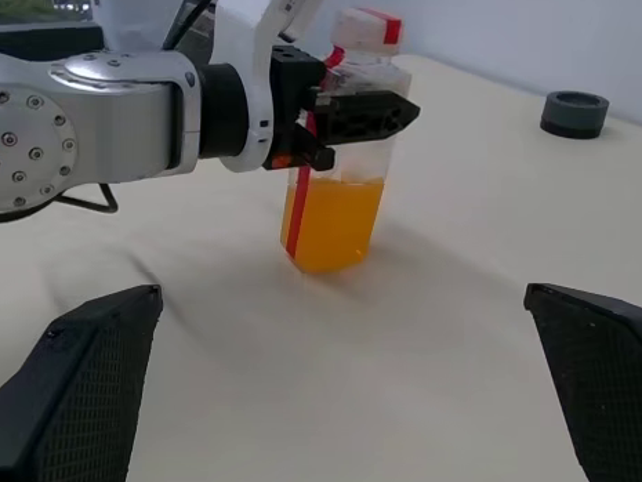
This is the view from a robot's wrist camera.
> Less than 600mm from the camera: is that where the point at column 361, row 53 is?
Yes
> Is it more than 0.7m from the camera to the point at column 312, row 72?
No
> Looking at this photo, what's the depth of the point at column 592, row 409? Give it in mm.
About 84mm
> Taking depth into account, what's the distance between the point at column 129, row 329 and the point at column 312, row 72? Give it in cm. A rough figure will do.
About 23cm
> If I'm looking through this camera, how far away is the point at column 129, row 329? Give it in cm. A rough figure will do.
About 8cm
